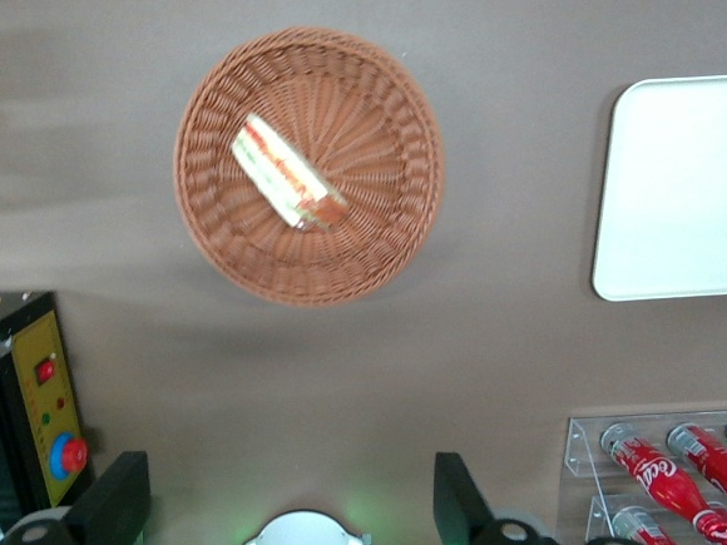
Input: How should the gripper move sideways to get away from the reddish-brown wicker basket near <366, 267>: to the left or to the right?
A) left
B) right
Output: A
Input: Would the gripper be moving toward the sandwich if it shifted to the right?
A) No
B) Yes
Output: A
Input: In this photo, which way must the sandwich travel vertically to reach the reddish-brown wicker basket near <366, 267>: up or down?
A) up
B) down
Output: B
